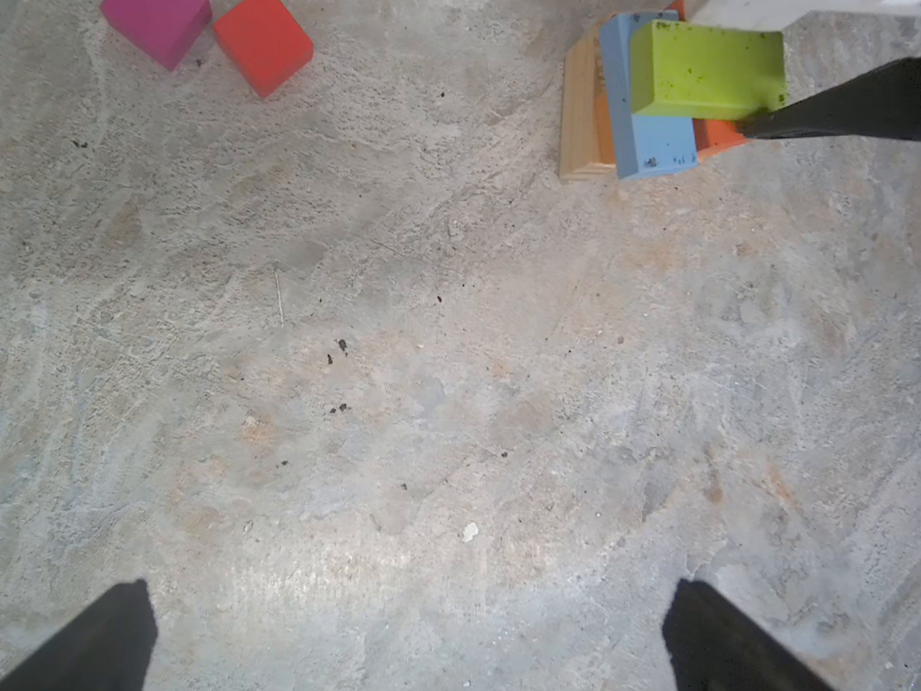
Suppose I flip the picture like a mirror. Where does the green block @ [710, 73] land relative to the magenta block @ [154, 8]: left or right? Left
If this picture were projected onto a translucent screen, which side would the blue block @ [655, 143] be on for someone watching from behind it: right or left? Left
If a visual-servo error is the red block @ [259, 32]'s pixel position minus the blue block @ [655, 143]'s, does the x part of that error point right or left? Left
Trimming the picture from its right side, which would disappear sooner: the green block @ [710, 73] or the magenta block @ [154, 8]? The green block
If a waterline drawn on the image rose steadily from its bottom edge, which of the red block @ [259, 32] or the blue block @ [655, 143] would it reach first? The blue block
